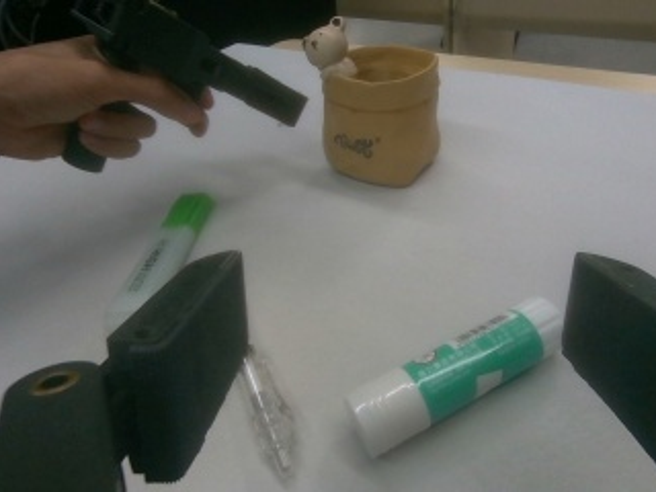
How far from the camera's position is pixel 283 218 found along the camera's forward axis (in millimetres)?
307

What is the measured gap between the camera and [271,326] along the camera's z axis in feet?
0.770

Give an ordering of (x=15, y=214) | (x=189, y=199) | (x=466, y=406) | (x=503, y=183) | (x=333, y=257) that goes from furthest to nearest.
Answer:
(x=15, y=214)
(x=189, y=199)
(x=503, y=183)
(x=333, y=257)
(x=466, y=406)

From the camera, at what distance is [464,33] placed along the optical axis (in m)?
1.645

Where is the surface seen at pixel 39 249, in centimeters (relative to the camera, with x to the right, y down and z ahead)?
(-20.0, 0.2, 32.6)

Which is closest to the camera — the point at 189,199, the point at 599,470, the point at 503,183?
the point at 599,470

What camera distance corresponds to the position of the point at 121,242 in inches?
12.46

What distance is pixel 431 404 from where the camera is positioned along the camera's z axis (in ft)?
0.538

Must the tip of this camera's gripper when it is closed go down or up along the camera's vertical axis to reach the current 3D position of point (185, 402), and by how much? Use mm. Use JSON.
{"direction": "down", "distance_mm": 18}

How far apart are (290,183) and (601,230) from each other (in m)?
0.213

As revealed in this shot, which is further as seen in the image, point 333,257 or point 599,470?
point 333,257

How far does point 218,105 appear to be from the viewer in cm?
48.2

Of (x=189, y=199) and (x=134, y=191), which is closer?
(x=189, y=199)

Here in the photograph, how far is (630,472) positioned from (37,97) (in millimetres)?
328

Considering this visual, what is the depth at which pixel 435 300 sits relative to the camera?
0.228 meters

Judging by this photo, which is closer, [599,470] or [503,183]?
[599,470]

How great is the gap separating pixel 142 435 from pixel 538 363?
0.172 m

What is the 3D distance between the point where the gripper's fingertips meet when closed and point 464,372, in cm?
7.9

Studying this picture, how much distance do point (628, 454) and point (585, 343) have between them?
0.345 feet

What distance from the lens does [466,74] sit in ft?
1.480

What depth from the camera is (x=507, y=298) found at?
22.1 cm

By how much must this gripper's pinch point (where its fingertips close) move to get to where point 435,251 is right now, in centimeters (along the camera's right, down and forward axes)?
(4.5, -0.4, 14.5)

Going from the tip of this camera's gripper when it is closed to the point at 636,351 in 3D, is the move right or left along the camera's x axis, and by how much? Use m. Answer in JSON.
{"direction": "right", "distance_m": 0.036}

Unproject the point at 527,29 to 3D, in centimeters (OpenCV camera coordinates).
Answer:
(70.7, -76.6, 151.6)

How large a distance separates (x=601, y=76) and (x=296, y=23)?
3.256 ft

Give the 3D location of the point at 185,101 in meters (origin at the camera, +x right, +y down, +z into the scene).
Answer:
(-0.088, -0.090, 0.285)

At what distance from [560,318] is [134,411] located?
16.8 cm
